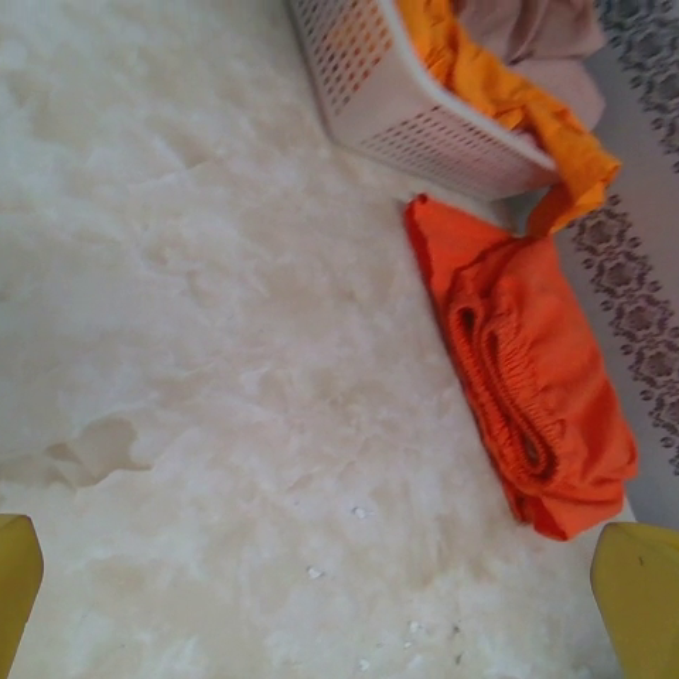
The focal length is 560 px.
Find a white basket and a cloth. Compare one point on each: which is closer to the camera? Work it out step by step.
White basket: at (388, 112), depth ~ 41.3 cm
Cloth: at (524, 350), depth ~ 46.4 cm
Comparison: 41.3 < 46.4
Closer to the camera: white basket
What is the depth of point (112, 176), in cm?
29.4
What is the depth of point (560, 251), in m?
0.73
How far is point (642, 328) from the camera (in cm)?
67.2
